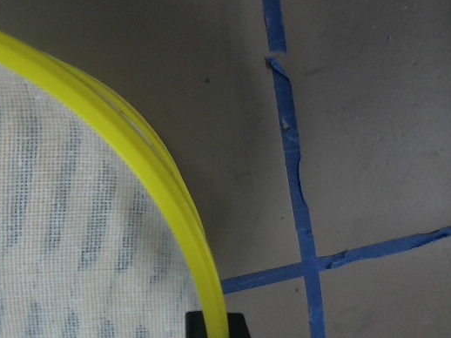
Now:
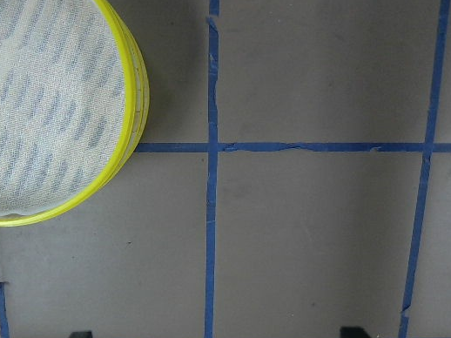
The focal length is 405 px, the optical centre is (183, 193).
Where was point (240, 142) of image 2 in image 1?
[353, 248]
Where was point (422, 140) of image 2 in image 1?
out of view
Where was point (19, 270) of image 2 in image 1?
out of view
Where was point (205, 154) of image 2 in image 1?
[300, 280]
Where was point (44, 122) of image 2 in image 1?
out of view
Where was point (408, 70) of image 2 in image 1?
out of view
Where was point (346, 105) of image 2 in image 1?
out of view
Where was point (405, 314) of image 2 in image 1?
out of view
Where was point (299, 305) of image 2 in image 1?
out of view
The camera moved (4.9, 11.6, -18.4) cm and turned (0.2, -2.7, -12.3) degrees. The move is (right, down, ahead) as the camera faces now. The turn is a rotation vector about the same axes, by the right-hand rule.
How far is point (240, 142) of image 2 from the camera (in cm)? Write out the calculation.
In image 1: (353, 248)
Lens distortion: small
Without the rotation = (353, 248) rotated by (-0.2, 2.7, 12.3) degrees = (360, 288)
Parallax in y = 288 − 142 = 146 px
Pixels from centre = 288 − 193 = 95 px
Depth = (focal length × move down − pixels from centre × move ahead) ÷ parallax = (405 × 11.6 − 95 × (-18.4)) ÷ 146 = (4698 − (-1748)) ÷ 146 = 6446 ÷ 146 = 44.2 cm
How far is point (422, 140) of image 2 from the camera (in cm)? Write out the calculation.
In image 1: out of view, so can't triangulate
Depth by eye ≈ 44.0 cm
